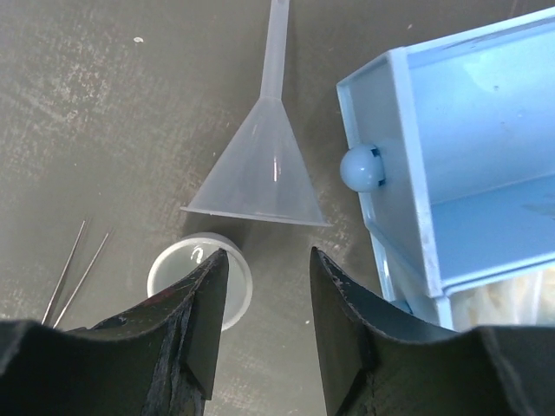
Looking at this photo, what's the depth of the spot at pixel 409,79?
=> Close to 89 mm.
How much distance separates the camera from the round knob at pixel 362,167?
=> I'd say 129 mm.
Which sits closer to the camera, the spot at pixel 251,273 or the spot at pixel 460,262, in this frame?
=> Closer: the spot at pixel 460,262
